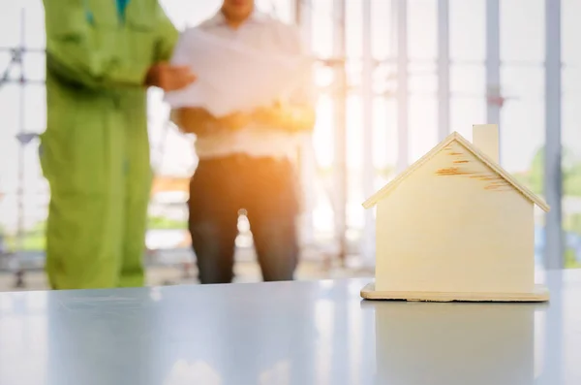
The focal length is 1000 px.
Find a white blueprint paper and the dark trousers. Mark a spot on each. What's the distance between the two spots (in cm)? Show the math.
White blueprint paper: at (233, 74), depth ≈ 394.0 cm
Dark trousers: at (259, 208), depth ≈ 393.9 cm
Offset in the image plane ≈ 53.7 cm
Depth offset = 394.0 - 393.9 = 0.1 cm
Distance = √(offset in the image plane² + depth offset²) = √(53.7² + 0.1²) = 53.7 cm
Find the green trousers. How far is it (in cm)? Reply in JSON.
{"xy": [97, 195], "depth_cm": 376.2}
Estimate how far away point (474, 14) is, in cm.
446.4
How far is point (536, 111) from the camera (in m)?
4.637
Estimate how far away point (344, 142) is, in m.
4.151
